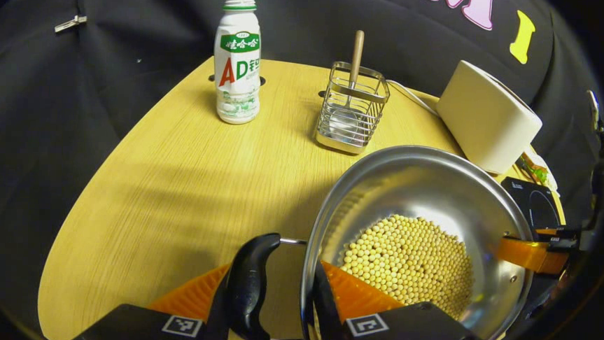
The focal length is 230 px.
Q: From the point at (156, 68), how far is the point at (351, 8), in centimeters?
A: 56
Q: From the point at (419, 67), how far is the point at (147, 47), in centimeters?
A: 78
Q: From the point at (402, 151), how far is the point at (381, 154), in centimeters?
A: 3
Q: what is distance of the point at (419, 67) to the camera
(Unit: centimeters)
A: 53
